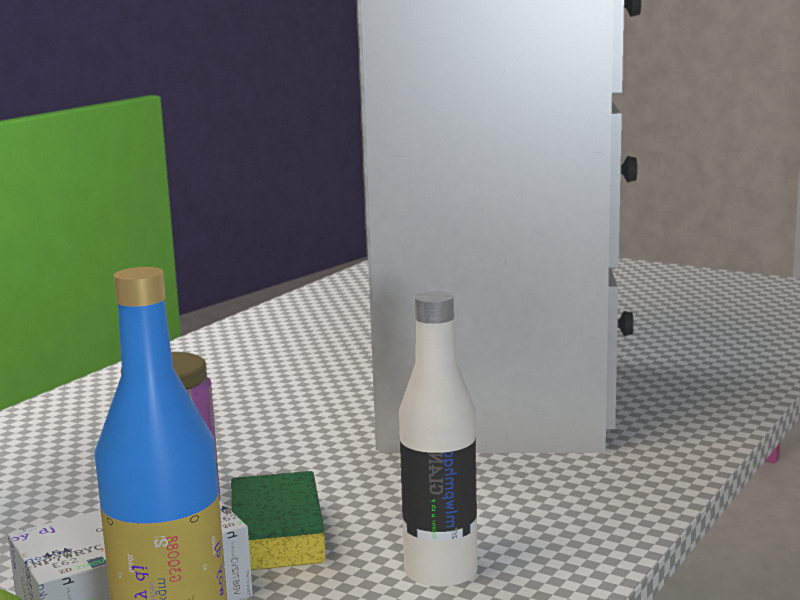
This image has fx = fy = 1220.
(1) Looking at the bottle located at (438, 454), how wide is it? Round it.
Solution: 6 centimeters
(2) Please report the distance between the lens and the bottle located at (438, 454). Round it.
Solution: 94 centimeters
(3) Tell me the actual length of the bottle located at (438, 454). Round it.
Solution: 24 centimeters
